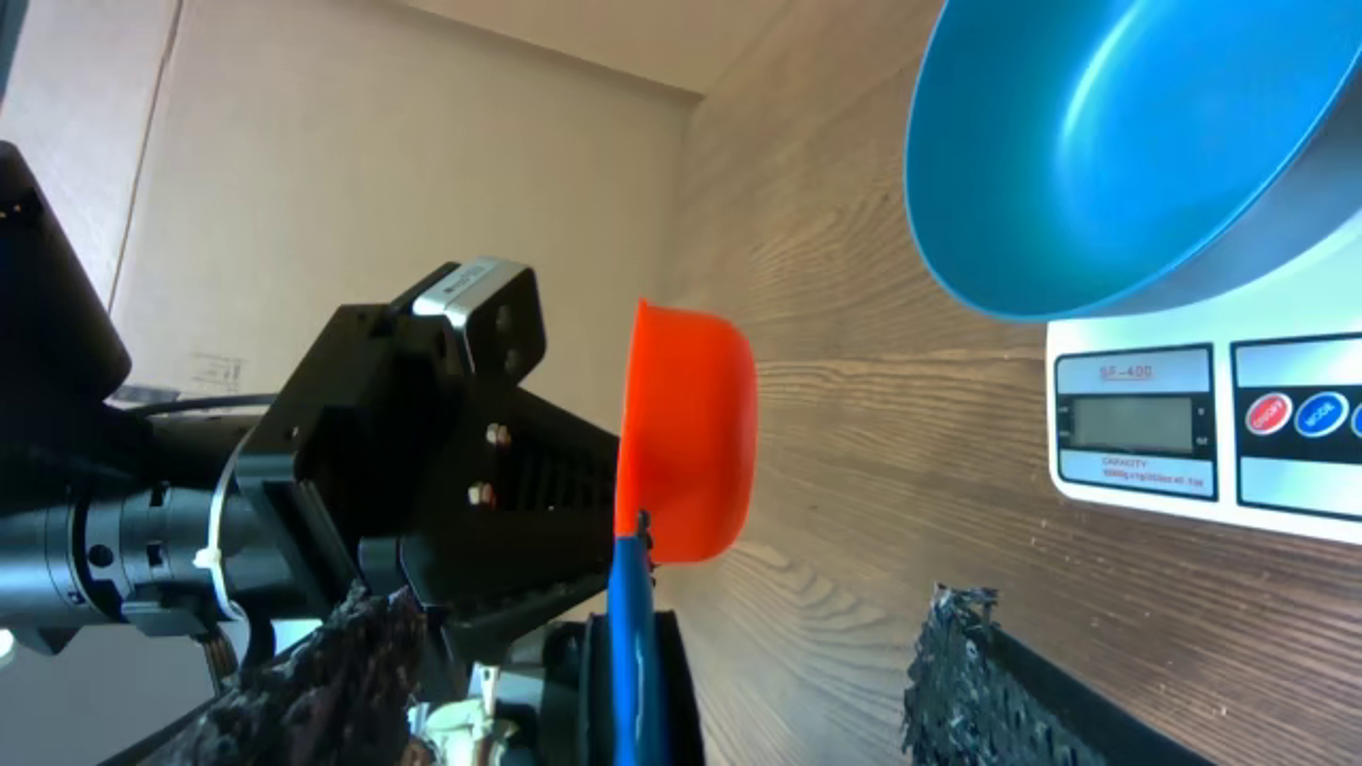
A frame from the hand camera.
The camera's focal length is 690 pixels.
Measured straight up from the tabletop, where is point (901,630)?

About 0.0 cm.

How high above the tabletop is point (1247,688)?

About 0.0 cm.

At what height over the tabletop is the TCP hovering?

About 24.0 cm.

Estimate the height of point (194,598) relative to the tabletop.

About 32.6 cm.

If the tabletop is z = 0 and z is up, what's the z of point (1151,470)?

About 1.7 cm.

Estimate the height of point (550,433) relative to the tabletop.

About 24.5 cm.

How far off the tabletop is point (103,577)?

About 34.6 cm.

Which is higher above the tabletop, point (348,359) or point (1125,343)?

Point (348,359).

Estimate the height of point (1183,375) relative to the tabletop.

About 2.1 cm.

